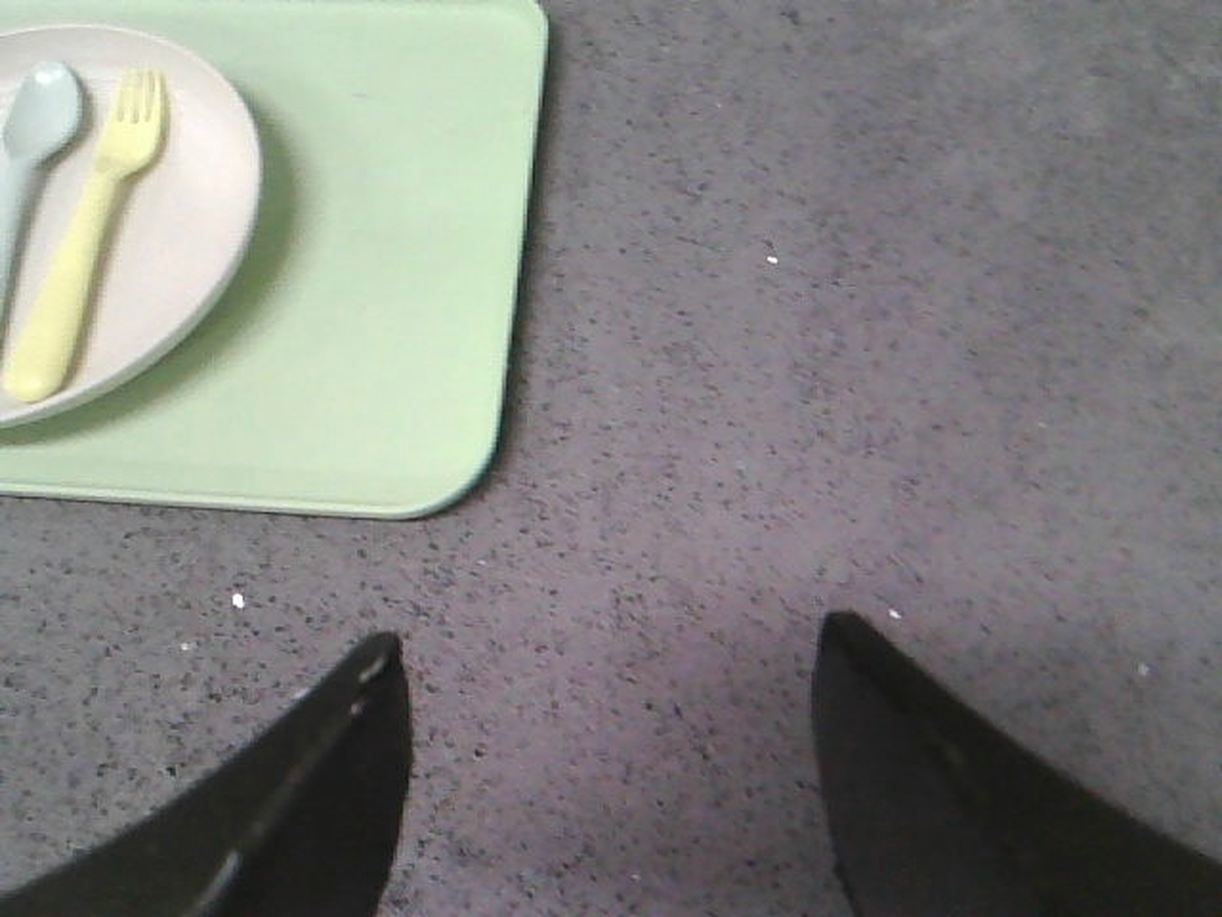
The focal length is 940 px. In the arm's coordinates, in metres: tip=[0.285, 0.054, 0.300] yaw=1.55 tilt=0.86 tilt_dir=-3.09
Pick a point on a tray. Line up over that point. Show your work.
Tray: pixel (337, 390)
Where the gripper would land: (682, 843)
Offset right in the picture ≈ -0.120 m
Offset up in the picture ≈ 0.156 m
Picture right, in the arm's axes = (cos(yaw), sin(yaw)) = (cos(1.55), sin(1.55)) = (0.021, 1.000)
Picture up, in the arm's axes = (-sin(yaw), cos(yaw)) = (-1.000, 0.021)
Move = offset right × picture right + offset up × picture up = -0.120 × (0.021, 1.000) + 0.156 × (-1.000, 0.021) = (-0.159, -0.117) m
New position = tip + move = (0.285, 0.054) + (-0.159, -0.117) = (0.126, -0.063) m
Length of the move = √((-0.159)² + (-0.117)²) = 0.197 m
Already lined up (within 0.02 m)? 0.197 ≥ 0.02, so no
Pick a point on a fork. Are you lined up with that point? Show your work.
Fork: pixel (134, 128)
Where the gripper would land: (682, 843)
Offset right in the picture ≈ -0.218 m
Offset up in the picture ≈ 0.282 m
Picture right, in the arm's axes = (cos(yaw), sin(yaw)) = (cos(1.55), sin(1.55)) = (0.021, 1.000)
Picture up, in the arm's axes = (-sin(yaw), cos(yaw)) = (-1.000, 0.021)
Move = offset right × picture right + offset up × picture up = -0.218 × (0.021, 1.000) + 0.282 × (-1.000, 0.021) = (-0.287, -0.212) m
New position = tip + move = (0.285, 0.054) + (-0.287, -0.212) = (-0.002, -0.158) m
Length of the move = √((-0.287)² + (-0.212)²) = 0.357 m
Lined up (within 0.02 m)? 0.357 ≥ 0.02, so no
